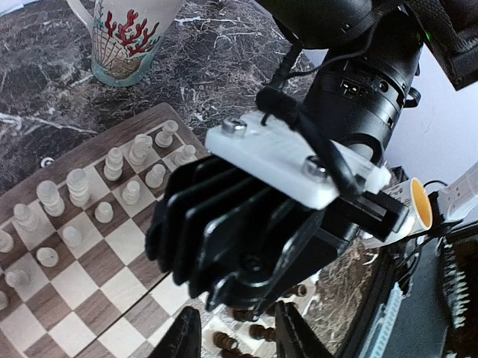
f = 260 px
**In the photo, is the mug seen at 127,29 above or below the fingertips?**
Above.

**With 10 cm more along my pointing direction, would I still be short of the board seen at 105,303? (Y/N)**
N.

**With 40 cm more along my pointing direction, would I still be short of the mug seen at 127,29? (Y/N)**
N.

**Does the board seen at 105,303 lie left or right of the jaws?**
Left.

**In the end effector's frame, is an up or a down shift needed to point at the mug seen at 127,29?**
Up.

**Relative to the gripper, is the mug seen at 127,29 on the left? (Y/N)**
Y.

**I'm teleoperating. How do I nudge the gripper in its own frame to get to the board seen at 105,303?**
Left: 10.6 cm, down: 7.5 cm, forward: 5.5 cm.

